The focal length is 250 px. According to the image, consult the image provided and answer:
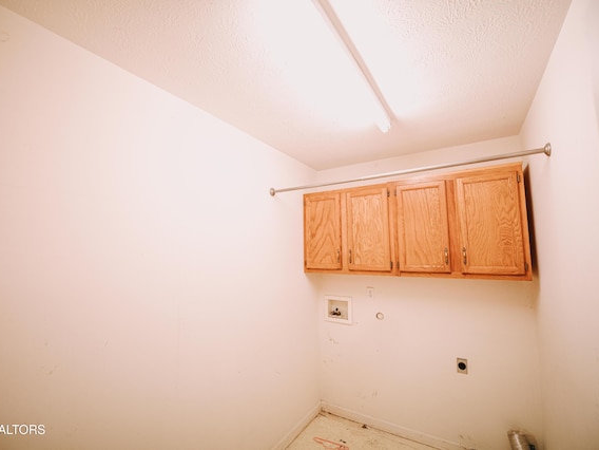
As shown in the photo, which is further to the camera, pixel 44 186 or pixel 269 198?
pixel 269 198

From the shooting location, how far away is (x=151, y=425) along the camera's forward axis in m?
1.29

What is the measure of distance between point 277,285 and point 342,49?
72.4 inches

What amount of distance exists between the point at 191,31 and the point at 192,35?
2 cm

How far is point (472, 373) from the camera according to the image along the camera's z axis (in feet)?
7.26

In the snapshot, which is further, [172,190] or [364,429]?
[364,429]

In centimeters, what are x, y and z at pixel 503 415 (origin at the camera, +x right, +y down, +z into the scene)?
(163, 153, 210)

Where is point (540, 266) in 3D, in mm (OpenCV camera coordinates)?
(1591, 277, 1747)

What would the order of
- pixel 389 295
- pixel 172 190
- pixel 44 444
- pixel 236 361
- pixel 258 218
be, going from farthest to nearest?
pixel 389 295 → pixel 258 218 → pixel 236 361 → pixel 172 190 → pixel 44 444

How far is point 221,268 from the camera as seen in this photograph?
1.79 meters

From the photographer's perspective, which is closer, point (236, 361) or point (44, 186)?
point (44, 186)

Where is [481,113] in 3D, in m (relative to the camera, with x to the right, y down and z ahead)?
(1.28, -0.79, 1.85)

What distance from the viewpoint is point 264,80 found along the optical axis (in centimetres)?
142

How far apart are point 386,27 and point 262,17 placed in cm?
53

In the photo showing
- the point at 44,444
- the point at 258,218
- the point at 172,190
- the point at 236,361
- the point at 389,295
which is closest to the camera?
the point at 44,444

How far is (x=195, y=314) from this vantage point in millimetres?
1581

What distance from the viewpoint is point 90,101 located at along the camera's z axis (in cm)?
116

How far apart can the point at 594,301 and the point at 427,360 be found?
1.67 metres

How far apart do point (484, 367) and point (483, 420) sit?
43 centimetres

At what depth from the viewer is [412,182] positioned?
2137 mm

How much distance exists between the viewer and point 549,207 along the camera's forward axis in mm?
1458

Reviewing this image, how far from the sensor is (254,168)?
7.13ft

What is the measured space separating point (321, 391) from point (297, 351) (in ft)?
2.32
